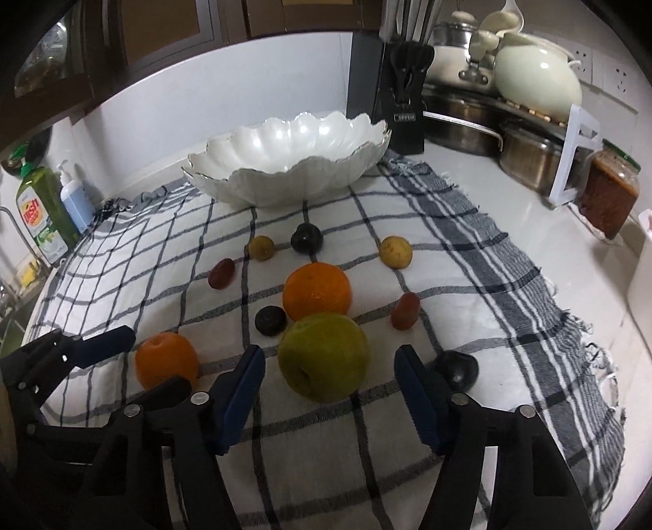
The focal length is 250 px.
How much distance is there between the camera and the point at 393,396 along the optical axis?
0.432ft

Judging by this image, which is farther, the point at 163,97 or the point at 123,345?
the point at 163,97

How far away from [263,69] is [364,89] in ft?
0.678

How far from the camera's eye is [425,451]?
0.106 metres

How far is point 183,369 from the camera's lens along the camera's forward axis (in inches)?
5.06

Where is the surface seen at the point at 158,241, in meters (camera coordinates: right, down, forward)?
(-0.226, -0.052, 0.274)

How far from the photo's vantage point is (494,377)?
0.128 m

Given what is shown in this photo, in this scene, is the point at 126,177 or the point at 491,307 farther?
the point at 126,177

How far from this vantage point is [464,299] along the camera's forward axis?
17.2cm

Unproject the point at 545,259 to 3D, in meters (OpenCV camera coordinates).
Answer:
(0.226, -0.023, 0.192)

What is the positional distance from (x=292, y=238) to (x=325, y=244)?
3.2 cm

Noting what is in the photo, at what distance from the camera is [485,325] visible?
0.507 ft

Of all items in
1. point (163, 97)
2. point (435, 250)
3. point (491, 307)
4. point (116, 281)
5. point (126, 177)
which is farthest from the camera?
point (126, 177)

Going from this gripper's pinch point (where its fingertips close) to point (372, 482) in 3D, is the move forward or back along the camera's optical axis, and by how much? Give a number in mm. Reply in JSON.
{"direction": "back", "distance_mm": 31}

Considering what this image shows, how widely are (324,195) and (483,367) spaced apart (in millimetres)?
247

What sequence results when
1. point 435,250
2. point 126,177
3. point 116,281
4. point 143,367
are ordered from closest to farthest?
1. point 143,367
2. point 435,250
3. point 116,281
4. point 126,177

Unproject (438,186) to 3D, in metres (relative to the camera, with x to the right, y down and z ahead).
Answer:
(0.142, -0.123, 0.291)

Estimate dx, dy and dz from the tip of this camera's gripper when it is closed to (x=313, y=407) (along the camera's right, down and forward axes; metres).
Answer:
(-0.011, 0.037, 0.003)

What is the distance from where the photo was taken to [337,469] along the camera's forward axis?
106 mm

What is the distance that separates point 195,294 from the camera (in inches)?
7.93

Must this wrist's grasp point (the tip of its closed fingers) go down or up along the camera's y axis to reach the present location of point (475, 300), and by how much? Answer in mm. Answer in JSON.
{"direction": "up", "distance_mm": 21}

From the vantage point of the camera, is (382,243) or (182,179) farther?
(182,179)

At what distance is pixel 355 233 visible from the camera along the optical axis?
237 mm

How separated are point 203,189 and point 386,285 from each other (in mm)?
222

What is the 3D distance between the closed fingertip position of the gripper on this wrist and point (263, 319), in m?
0.060

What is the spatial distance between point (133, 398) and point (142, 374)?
1.85 inches

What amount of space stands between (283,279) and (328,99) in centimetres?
44.4
